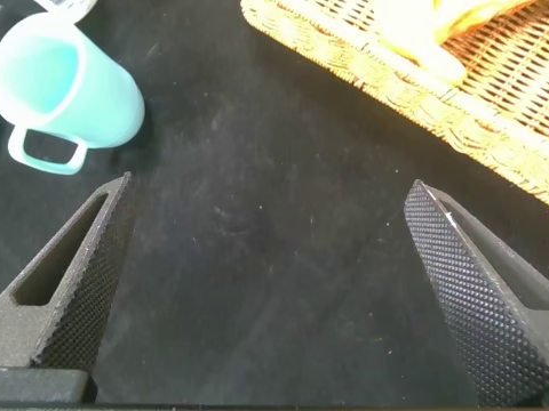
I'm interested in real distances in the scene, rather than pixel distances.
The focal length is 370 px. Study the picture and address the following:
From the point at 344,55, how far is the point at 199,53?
13.2 centimetres

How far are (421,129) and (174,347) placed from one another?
0.850 ft

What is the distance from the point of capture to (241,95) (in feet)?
1.023

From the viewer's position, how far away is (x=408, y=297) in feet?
0.900

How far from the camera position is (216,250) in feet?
0.993

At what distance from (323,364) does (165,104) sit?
0.251 m

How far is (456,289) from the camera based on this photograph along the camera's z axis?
0.099m

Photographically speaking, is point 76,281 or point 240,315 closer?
point 76,281

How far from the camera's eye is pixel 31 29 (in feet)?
0.799

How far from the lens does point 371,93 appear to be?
0.289 meters

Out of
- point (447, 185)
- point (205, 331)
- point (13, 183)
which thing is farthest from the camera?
point (13, 183)

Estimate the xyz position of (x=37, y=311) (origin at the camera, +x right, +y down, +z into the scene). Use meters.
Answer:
(-0.049, 0.022, 0.072)

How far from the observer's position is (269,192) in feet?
0.984

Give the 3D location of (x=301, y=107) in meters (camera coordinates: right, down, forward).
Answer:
(0.021, -0.078, 0.302)

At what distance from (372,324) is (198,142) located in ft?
0.656

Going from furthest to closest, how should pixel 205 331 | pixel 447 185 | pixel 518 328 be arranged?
pixel 205 331, pixel 447 185, pixel 518 328

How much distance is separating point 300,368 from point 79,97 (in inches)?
9.86

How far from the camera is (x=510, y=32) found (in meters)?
0.277

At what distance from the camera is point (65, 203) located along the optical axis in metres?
0.331

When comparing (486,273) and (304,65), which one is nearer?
(486,273)

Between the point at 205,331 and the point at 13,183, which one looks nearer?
the point at 205,331

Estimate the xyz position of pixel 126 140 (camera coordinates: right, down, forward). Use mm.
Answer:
(-132, -58, 321)

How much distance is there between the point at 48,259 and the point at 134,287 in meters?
0.243
